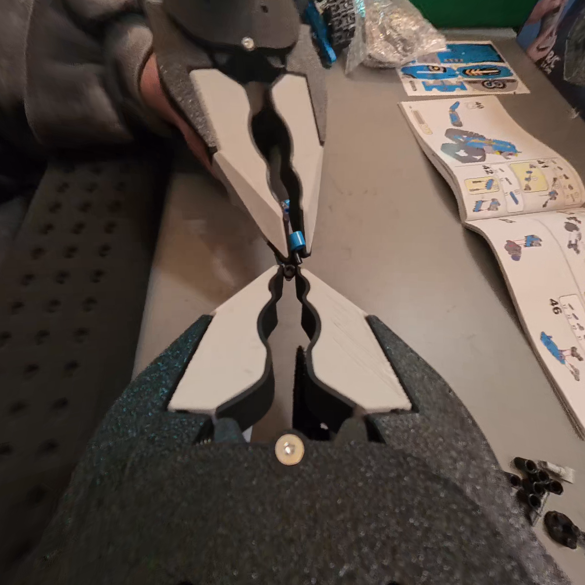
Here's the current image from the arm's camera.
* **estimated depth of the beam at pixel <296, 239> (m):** 0.135
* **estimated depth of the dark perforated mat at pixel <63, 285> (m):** 0.173
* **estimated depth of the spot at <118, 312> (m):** 0.172
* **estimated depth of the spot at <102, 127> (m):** 0.221
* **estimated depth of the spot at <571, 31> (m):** 0.307
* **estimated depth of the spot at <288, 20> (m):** 0.136
